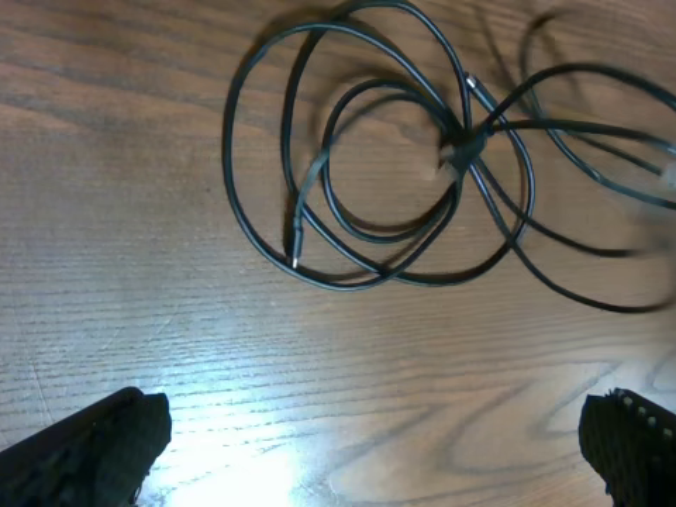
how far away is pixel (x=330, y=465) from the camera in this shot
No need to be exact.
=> about 0.30 meters
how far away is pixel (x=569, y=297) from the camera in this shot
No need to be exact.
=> about 0.35 meters
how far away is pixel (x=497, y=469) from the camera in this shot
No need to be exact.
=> about 0.35 meters
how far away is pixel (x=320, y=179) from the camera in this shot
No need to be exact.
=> about 0.26 meters
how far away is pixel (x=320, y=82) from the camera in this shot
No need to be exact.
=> about 0.25 meters
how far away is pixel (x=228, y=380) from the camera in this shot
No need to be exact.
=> about 0.26 meters
